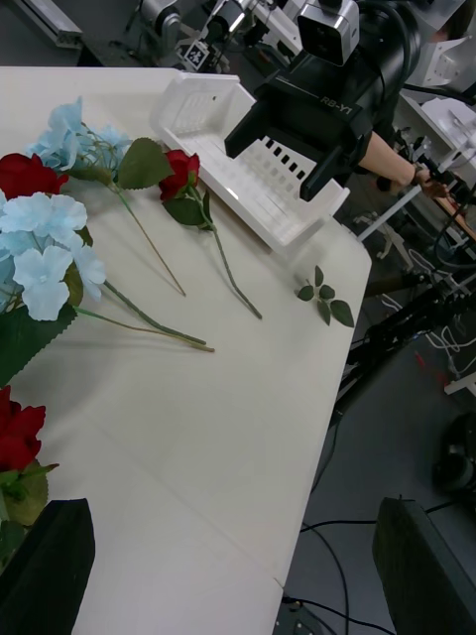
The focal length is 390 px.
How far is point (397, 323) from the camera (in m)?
1.111
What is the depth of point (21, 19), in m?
2.148
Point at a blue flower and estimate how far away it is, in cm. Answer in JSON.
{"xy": [44, 292], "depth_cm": 30.6}
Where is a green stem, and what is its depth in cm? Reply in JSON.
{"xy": [192, 190], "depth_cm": 63.1}
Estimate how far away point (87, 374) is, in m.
0.394
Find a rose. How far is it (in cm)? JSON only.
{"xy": [185, 171], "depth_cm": 61.8}
